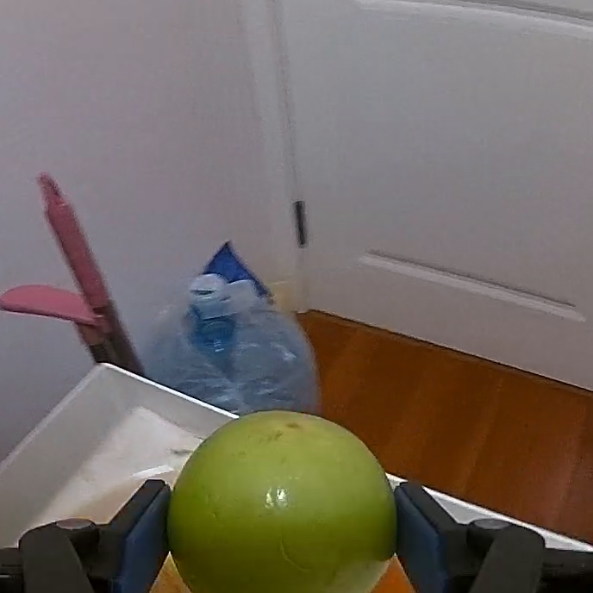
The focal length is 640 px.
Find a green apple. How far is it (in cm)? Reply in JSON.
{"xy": [280, 510], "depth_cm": 11.5}
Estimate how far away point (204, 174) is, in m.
1.122
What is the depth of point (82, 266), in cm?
45.3
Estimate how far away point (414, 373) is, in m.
1.349
